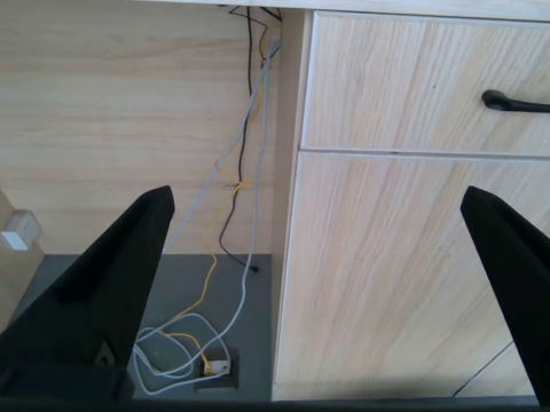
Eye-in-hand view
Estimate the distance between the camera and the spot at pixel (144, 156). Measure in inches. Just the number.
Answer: 38.7
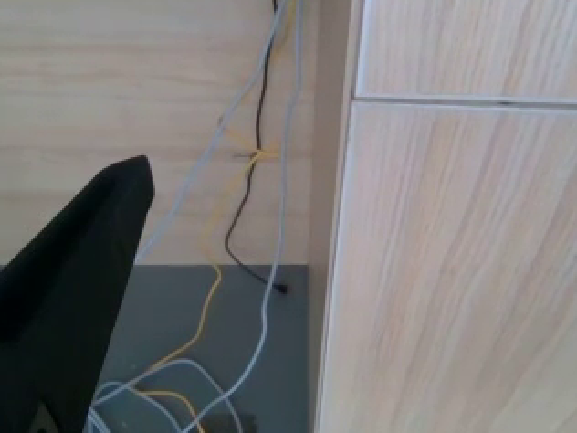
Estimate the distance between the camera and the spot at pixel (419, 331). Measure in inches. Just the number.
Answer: 22.0
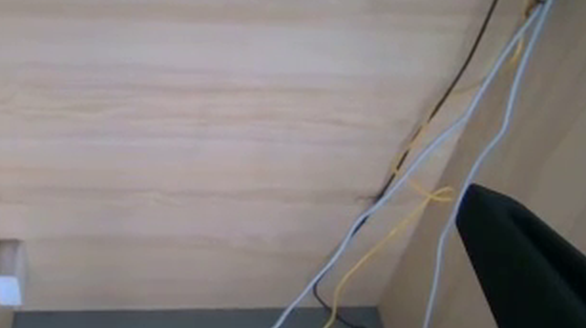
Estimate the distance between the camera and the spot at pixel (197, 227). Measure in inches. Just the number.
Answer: 41.8
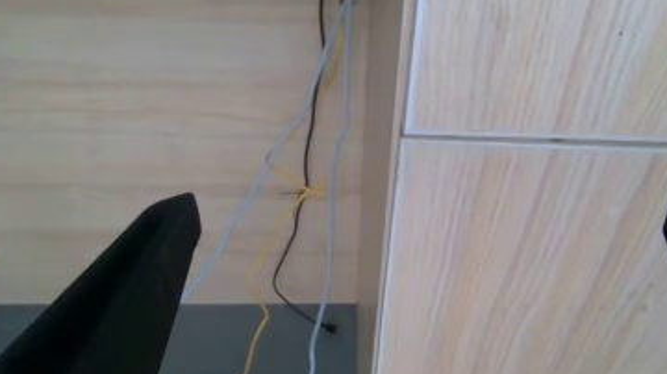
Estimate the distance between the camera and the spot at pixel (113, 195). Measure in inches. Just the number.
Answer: 42.3
